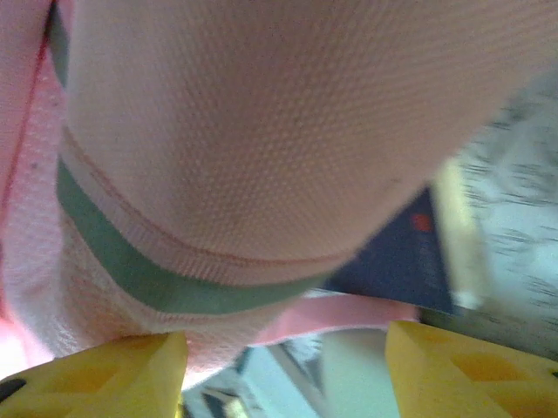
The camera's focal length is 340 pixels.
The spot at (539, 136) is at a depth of 11.6 centimetres.
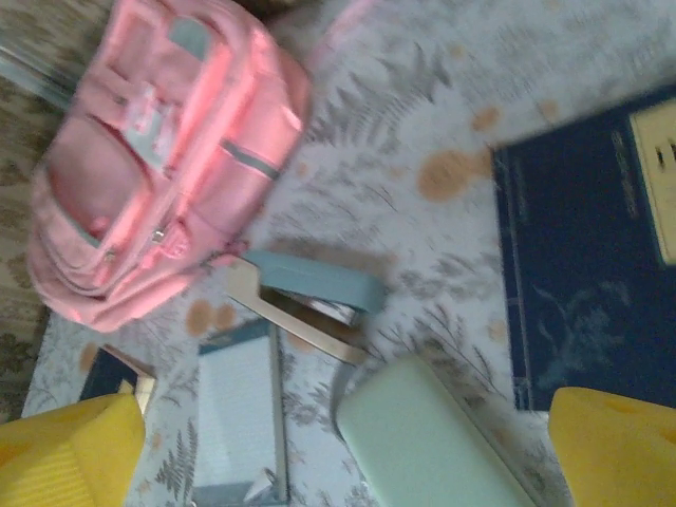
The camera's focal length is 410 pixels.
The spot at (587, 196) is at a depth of 25.1 centimetres.
